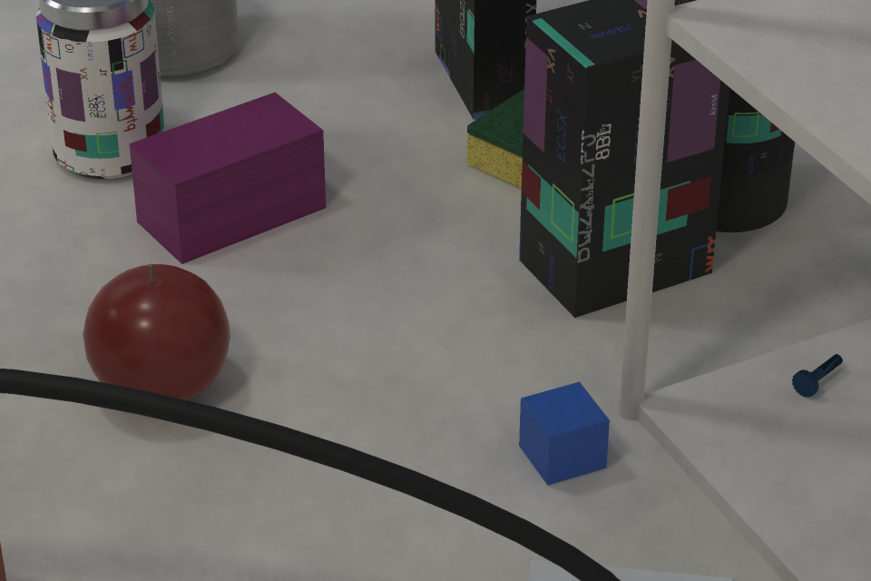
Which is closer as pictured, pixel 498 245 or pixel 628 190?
pixel 628 190

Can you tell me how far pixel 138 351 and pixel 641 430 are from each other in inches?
10.32

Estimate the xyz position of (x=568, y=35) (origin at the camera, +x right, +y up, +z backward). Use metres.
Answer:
(0.070, 0.133, -1.109)

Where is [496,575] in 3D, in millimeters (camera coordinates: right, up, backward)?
(29, -136, -1013)

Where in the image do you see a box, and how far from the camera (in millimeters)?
[601,155], 1120 millimeters

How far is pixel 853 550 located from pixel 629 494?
0.115 meters

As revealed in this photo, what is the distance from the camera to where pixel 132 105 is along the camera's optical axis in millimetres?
1261

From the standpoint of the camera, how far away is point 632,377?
42.90 inches

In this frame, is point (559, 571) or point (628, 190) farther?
point (628, 190)

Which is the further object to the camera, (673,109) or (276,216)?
(276,216)

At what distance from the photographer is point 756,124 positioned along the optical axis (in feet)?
3.945

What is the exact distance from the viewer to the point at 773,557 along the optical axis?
3.324 feet

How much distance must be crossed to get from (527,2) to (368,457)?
50.9cm

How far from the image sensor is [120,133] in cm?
126.7

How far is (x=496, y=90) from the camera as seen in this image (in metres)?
1.338

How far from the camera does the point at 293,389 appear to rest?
112.6 centimetres

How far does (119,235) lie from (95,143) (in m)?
0.064

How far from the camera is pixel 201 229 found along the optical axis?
1214mm
